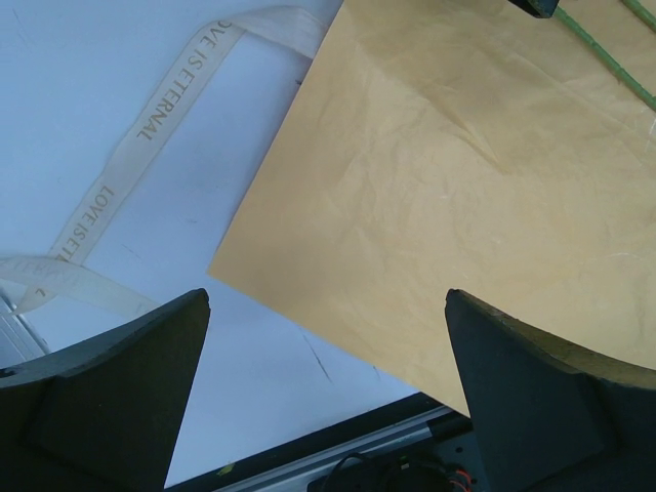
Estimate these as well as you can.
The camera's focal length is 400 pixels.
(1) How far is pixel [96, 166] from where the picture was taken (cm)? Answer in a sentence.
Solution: That's 29.0 cm.
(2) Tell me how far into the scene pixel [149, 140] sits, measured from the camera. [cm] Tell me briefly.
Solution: Roughly 28.4 cm from the viewpoint.
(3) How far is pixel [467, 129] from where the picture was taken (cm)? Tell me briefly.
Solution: 27.6 cm.
